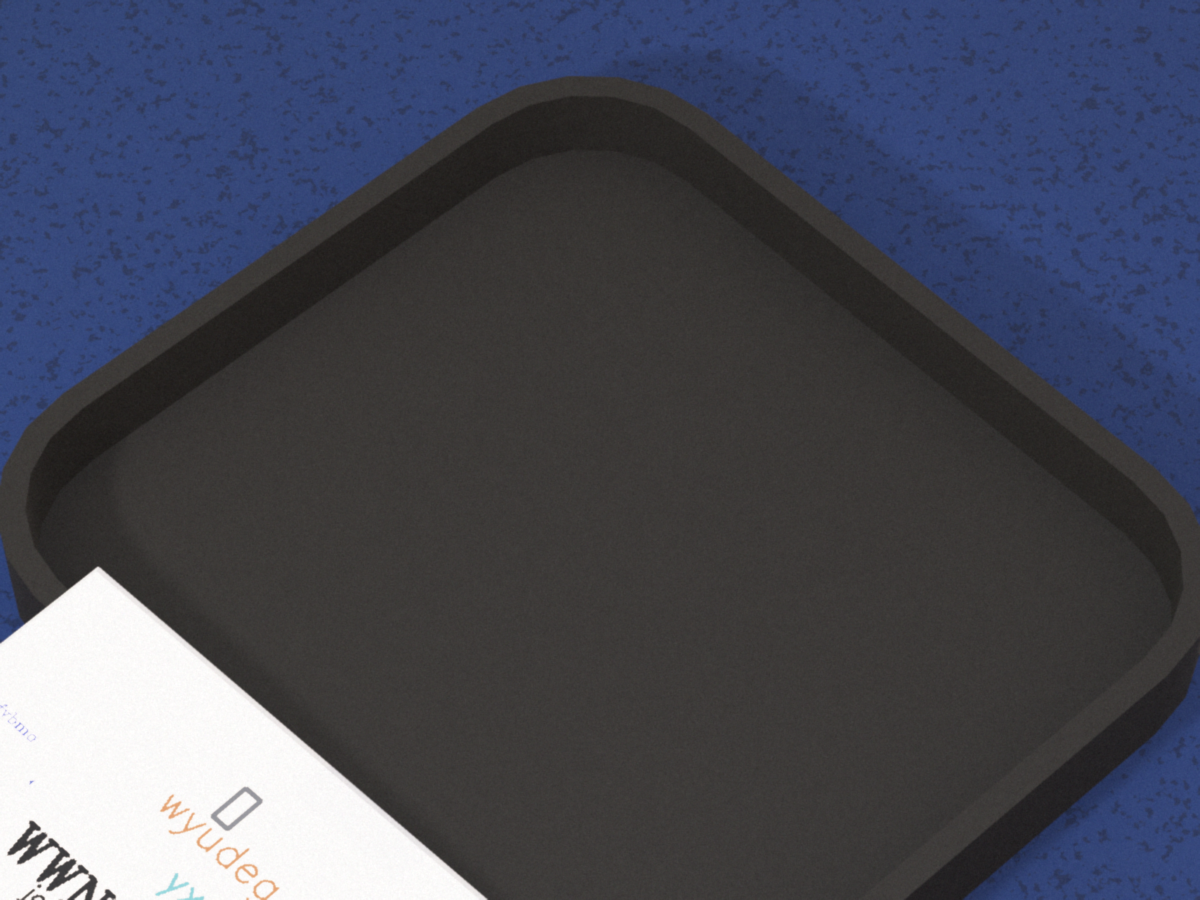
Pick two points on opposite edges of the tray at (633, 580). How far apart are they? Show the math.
True size ≈ 18.0 cm
Edge pixels: (241, 270), (998, 868)
Apparent size = sqrt((998 - 241)^2 + (868 - 270)^2) = 965 px
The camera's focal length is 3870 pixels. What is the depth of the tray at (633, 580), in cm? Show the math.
Depth = focal length * true size / apparent size = 3870 * 18.0 / 965 = 72.2 cm
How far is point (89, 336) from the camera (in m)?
0.73
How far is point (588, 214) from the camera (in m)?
0.74
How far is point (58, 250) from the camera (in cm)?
74.4
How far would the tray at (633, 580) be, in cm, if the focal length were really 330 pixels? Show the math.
Depth = focal length * true size / apparent size = 330 * 18.0 / 965 = 6.2 cm
